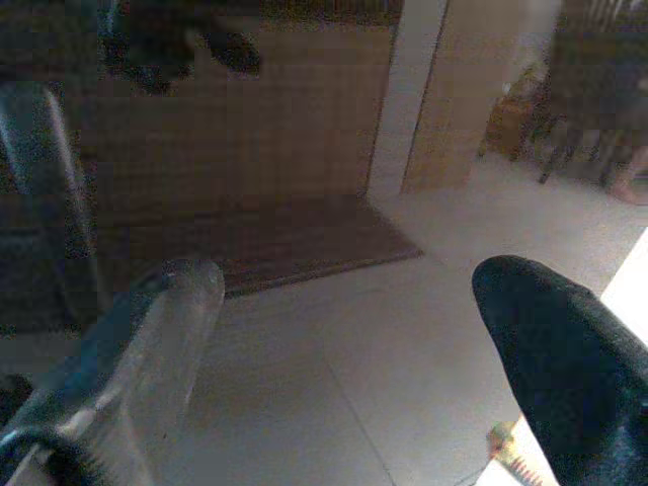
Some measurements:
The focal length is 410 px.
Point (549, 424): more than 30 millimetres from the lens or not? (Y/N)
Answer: Y
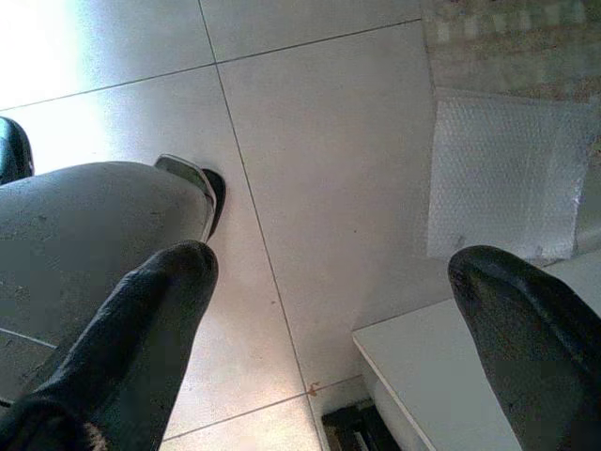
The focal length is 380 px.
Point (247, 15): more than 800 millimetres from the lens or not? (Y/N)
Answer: N
